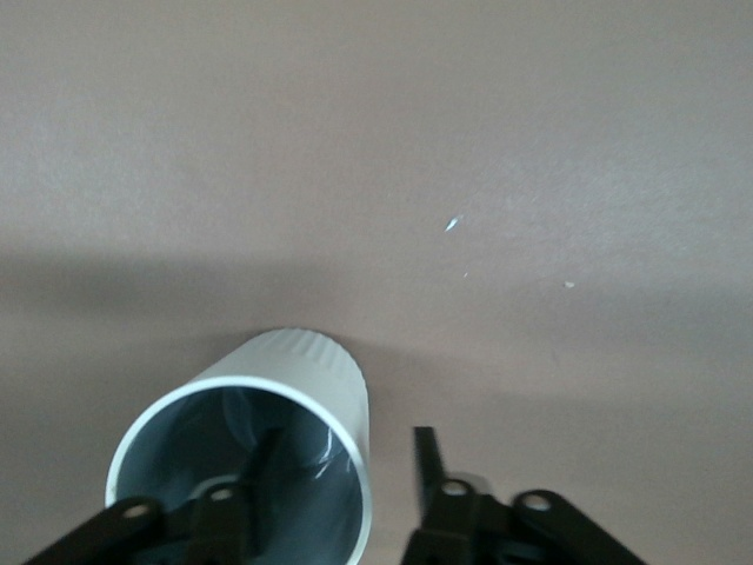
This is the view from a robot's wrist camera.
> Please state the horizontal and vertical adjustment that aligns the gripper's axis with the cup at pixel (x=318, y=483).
left: 1.5 cm, then down: 3.0 cm
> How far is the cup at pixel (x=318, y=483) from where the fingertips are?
4.4 cm
